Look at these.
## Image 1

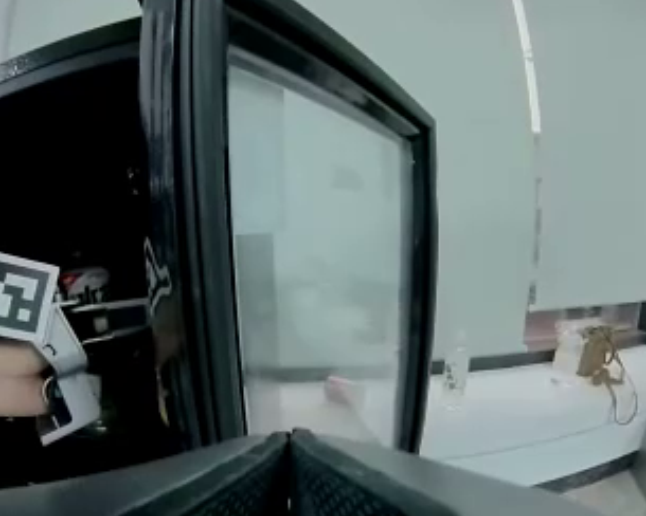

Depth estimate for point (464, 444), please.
0.643 meters

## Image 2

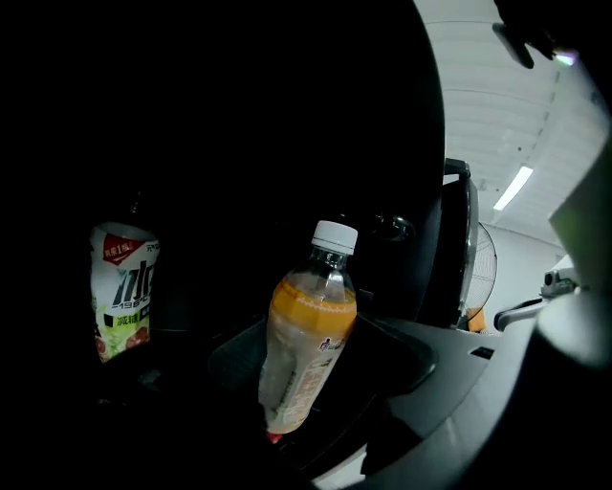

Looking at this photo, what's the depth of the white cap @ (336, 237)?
0.087 meters

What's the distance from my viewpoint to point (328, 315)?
0.075 meters

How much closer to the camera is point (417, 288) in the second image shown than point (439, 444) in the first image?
0.510 meters

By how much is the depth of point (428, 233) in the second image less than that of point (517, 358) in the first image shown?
0.789 meters

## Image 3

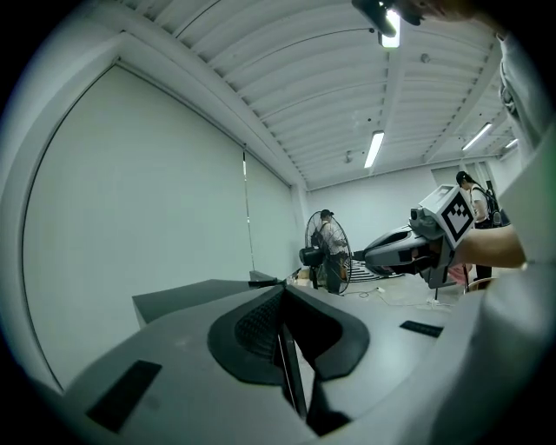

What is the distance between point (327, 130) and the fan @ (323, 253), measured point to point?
1.875 meters

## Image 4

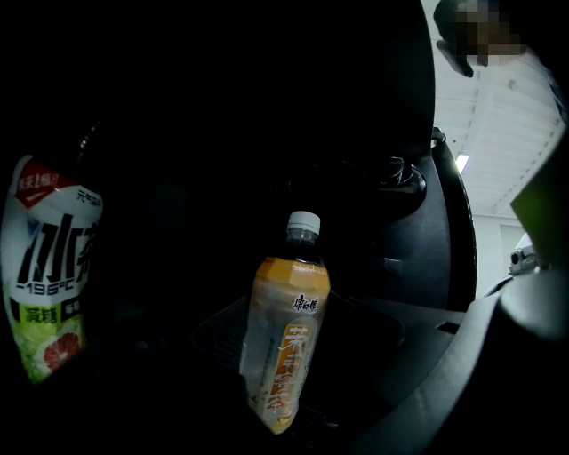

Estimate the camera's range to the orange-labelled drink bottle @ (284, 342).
0.070 meters

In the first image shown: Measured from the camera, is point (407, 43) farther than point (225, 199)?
yes

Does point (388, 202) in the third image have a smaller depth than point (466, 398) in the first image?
no

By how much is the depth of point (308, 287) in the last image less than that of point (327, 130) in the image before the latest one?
1.672 meters

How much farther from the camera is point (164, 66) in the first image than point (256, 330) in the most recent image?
0.035 meters

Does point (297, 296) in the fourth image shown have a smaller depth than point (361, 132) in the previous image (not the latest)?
yes

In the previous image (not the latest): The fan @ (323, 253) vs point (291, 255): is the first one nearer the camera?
yes

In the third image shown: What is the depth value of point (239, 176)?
1.397 meters

